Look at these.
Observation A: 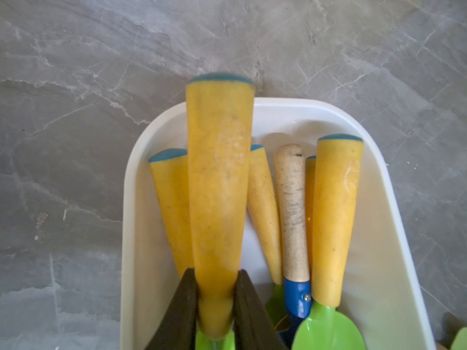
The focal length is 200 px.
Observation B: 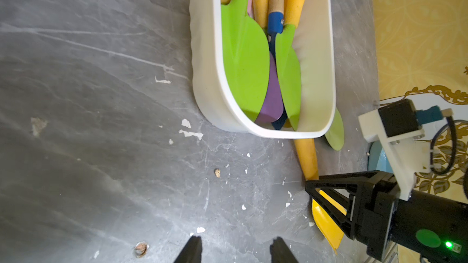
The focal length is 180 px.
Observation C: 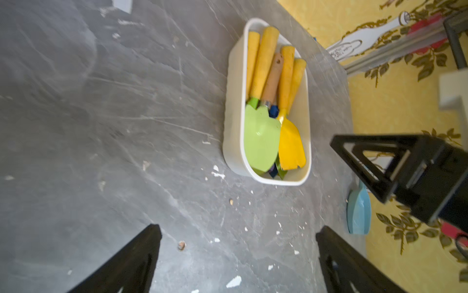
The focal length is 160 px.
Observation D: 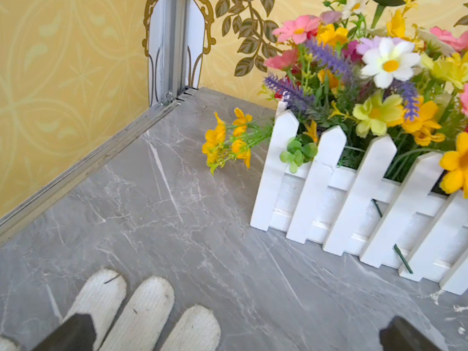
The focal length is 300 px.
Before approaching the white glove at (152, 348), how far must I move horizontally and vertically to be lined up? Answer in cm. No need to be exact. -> left: 5 cm, down: 10 cm
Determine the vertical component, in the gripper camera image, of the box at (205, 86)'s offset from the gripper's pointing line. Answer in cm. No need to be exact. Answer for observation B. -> up: 6 cm
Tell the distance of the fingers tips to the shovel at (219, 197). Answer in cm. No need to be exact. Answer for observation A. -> 5 cm
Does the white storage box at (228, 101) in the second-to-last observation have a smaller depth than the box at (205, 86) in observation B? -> no
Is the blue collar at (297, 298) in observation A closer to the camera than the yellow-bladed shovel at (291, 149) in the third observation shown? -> yes
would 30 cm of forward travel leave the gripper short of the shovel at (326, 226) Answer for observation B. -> no
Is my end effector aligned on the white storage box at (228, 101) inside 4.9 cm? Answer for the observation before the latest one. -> yes
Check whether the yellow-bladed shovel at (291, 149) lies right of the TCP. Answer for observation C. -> yes
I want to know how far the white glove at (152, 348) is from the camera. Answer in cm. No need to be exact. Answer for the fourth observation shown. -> 20 cm
